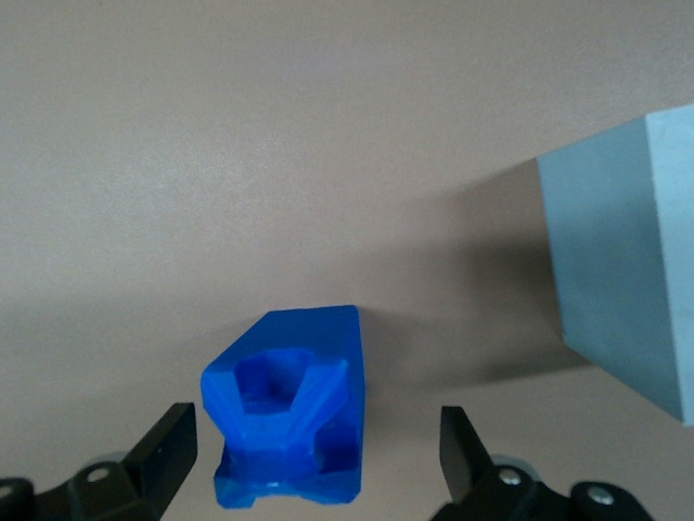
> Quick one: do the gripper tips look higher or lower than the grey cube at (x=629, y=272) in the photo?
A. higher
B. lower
B.
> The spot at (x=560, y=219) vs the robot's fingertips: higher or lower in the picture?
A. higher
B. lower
A.
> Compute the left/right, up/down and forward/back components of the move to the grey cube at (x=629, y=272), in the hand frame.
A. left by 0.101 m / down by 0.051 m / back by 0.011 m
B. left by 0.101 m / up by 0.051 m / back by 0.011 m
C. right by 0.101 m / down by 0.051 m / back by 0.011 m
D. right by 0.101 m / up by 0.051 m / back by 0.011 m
D.
